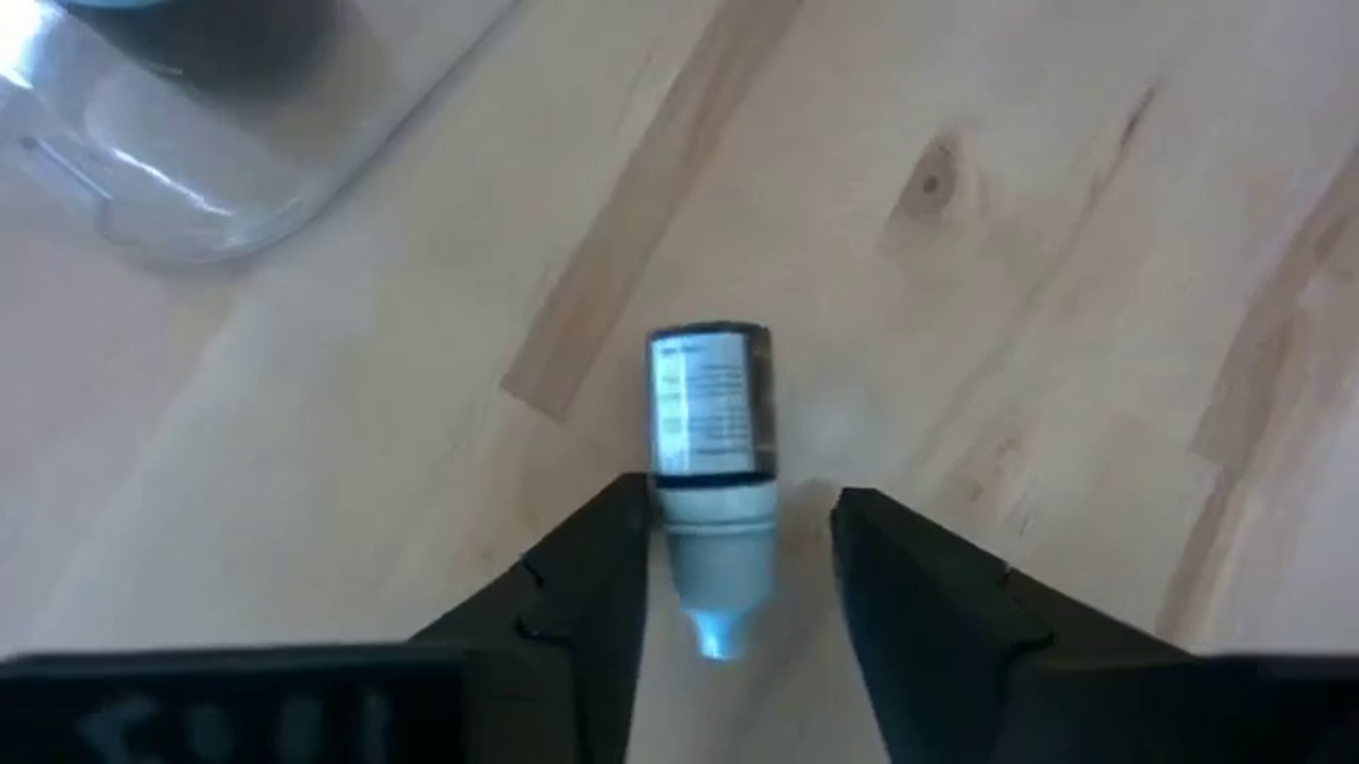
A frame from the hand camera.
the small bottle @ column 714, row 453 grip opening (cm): 1.7
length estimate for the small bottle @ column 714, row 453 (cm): 5.1
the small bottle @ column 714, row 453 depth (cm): 9.7
